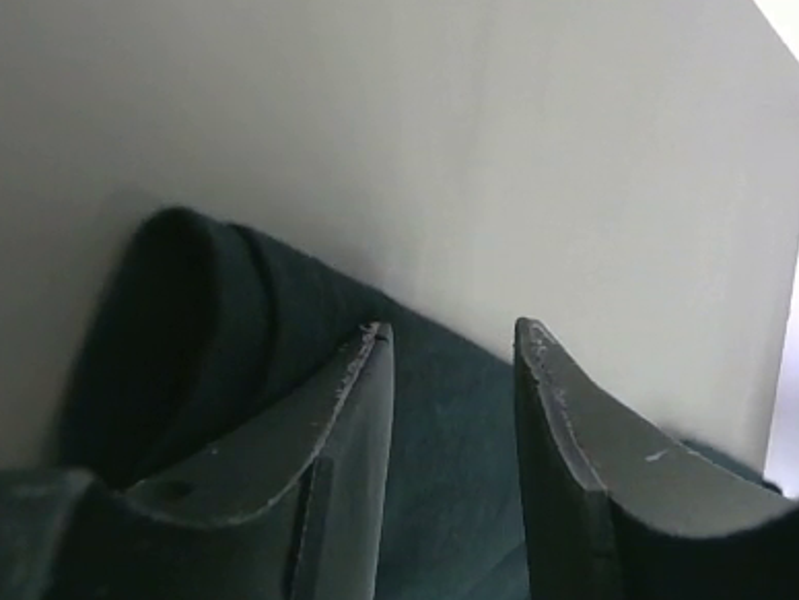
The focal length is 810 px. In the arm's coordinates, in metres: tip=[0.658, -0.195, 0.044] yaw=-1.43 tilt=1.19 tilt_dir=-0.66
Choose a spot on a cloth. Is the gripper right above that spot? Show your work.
Cloth: at (186, 316)
Going straight down, the gripper lands at: (418, 333)
Offset right in the picture ~ -0.053 m
Offset up in the picture ~ 0.016 m
Picture right, in the arm's axes = (cos(yaw), sin(yaw)) = (cos(-1.43), sin(-1.43)) = (0.140, -0.990)
Picture up, in the arm's axes = (-sin(yaw), cos(yaw)) = (0.990, 0.140)
Move = offset right * picture right + offset up * picture up = -0.053 * (0.140, -0.990) + 0.016 * (0.990, 0.140) = (0.008, 0.055) m
New position = tip + move = (0.658, -0.195) + (0.008, 0.055) = (0.666, -0.140) m
Distance to move = sqrt(0.008**2 + 0.055**2) = 0.056 m
Lined up (within 0.02 m)? 0.056 >= 0.02, so no
